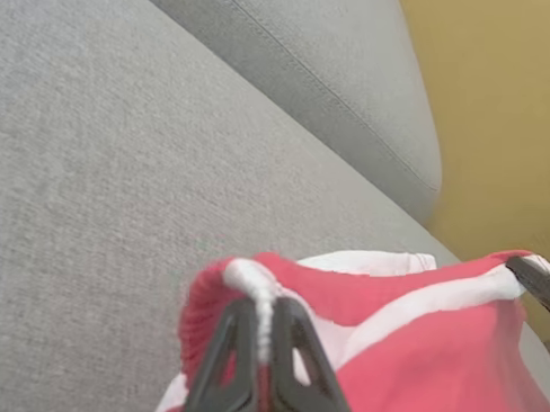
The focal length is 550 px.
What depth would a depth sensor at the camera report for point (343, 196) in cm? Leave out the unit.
34.5
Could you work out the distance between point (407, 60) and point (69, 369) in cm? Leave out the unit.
74.8
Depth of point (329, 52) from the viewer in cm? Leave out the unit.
58.2
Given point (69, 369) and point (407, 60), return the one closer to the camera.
point (69, 369)
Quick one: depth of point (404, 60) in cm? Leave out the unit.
79.0
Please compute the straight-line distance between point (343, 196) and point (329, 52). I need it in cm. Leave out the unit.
28.1
